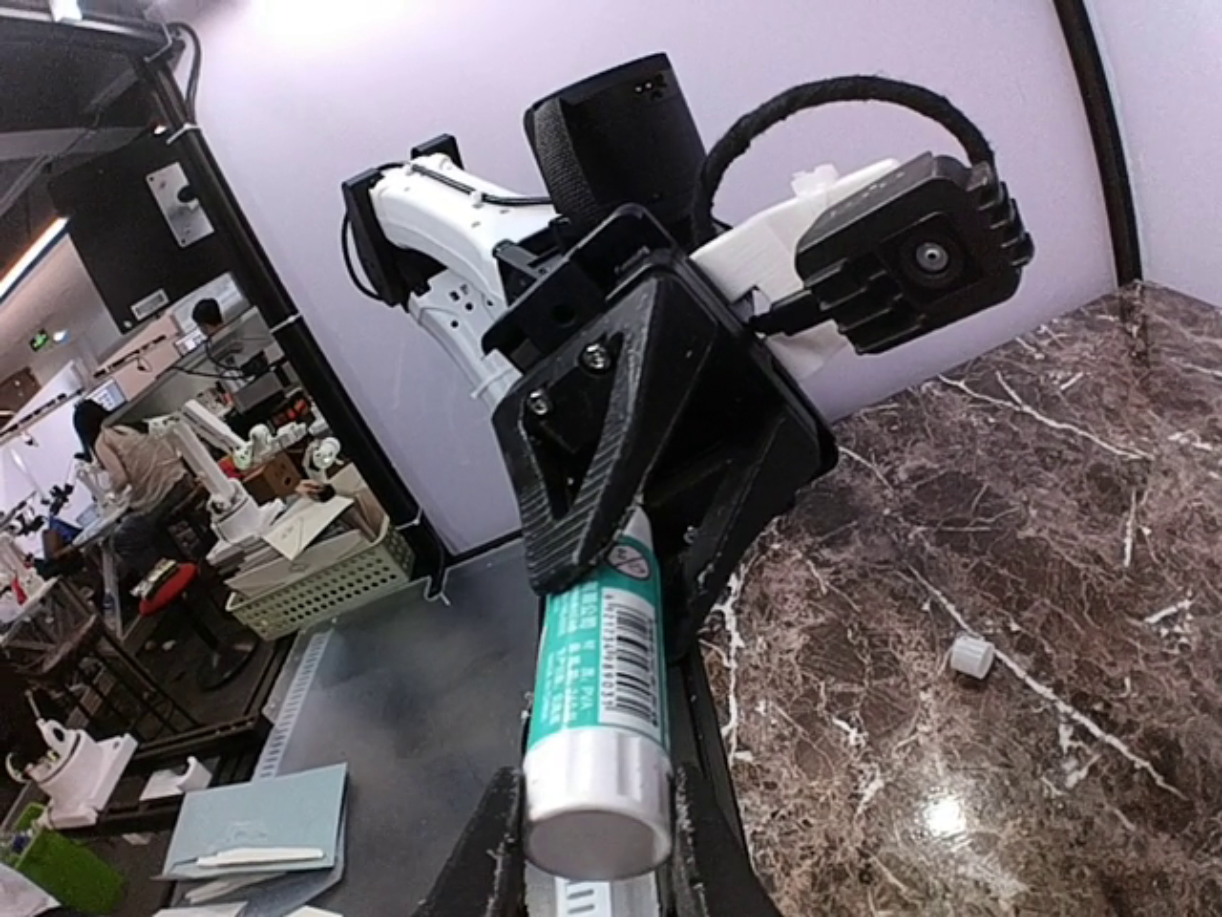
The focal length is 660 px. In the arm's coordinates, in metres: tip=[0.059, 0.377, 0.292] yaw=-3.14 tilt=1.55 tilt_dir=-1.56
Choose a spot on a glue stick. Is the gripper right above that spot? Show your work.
Glue stick: at (596, 765)
Going straight down, the gripper lands at: (595, 792)
Gap right in the image ≈ 0.005 m
Gap up in the image ≈ -0.003 m
Image right, in the arm's axes = (cos(yaw), sin(yaw)) = (cos(-3.14), sin(-3.14)) = (-1.000, -0.002)
Image up, in the arm's axes = (-sin(yaw), cos(yaw)) = (0.002, -1.000)
Move = gap right × image right + gap up × image up = 0.005 × (-1.000, -0.002) + (-0.003) × (0.002, -1.000) = (-0.005, 0.003) m
New position = tip + move = (0.059, 0.377) + (-0.005, 0.003) = (0.054, 0.380) m
Distance to move = √((-0.005)² + 0.003²) = 0.006 m
Lined up (within 0.02 m)? 0.006 < 0.02, so yes
